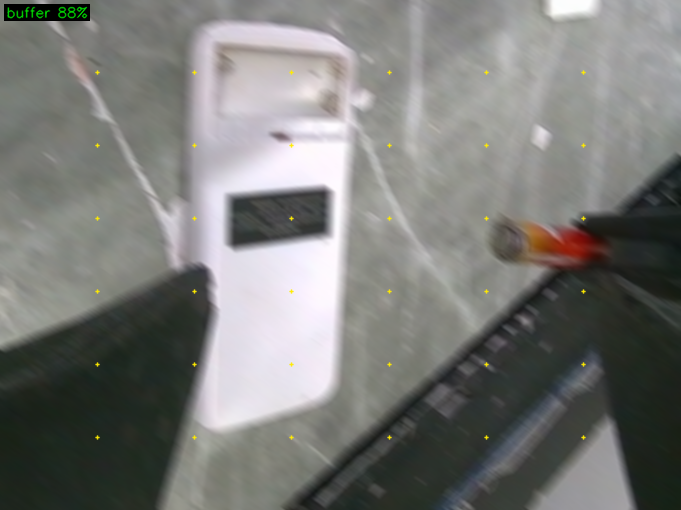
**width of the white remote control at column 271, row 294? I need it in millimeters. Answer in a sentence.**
For the white remote control at column 271, row 294, the width is 54 millimetres.

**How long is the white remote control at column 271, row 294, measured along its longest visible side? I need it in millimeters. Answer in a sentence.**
Based on the photo, the length of the white remote control at column 271, row 294 is estimated at 133 millimetres.

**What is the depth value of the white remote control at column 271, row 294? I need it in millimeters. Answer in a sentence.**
The white remote control at column 271, row 294 is at a depth of 221 millimetres.

